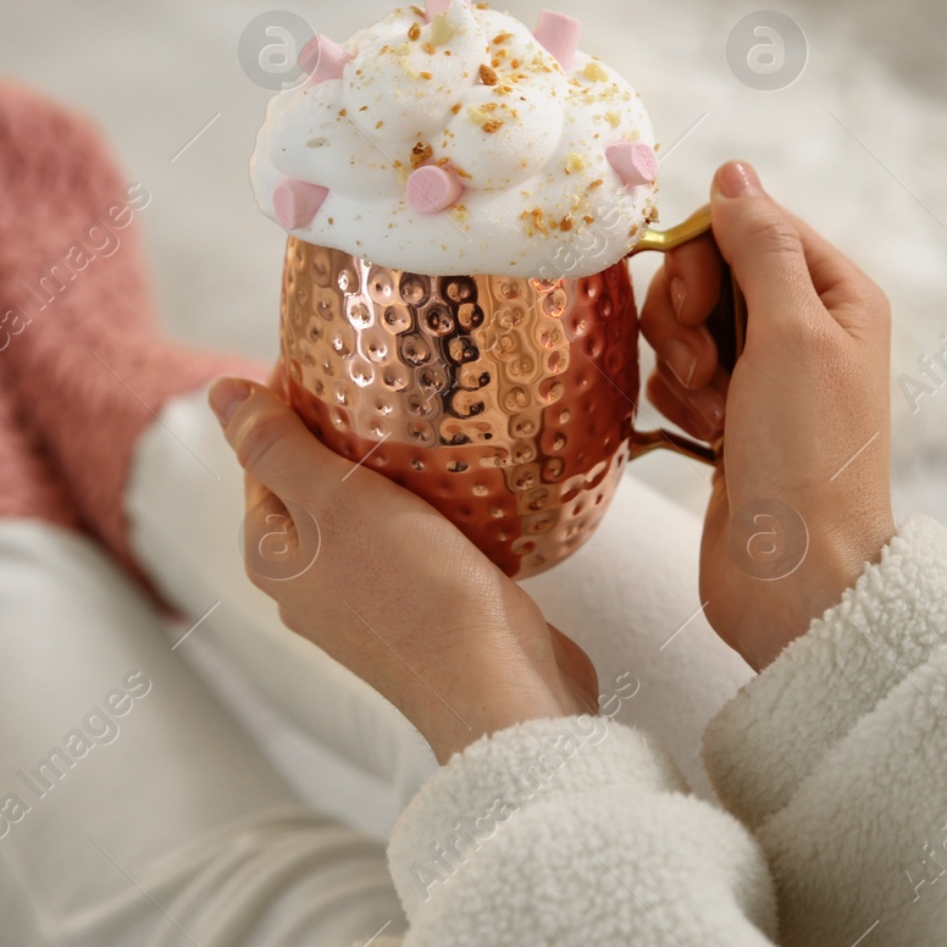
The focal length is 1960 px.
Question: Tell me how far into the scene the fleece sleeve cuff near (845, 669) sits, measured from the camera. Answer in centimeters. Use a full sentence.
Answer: Seen from the camera, the fleece sleeve cuff near (845, 669) lies at a depth of 56.6 cm.

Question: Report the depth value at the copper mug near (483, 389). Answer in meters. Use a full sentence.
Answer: The z-distance from the camera to the copper mug near (483, 389) is 0.566 m.

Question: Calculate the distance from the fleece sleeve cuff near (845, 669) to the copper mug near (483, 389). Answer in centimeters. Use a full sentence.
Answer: The direct distance between the fleece sleeve cuff near (845, 669) and the copper mug near (483, 389) works out to 13.2 cm.

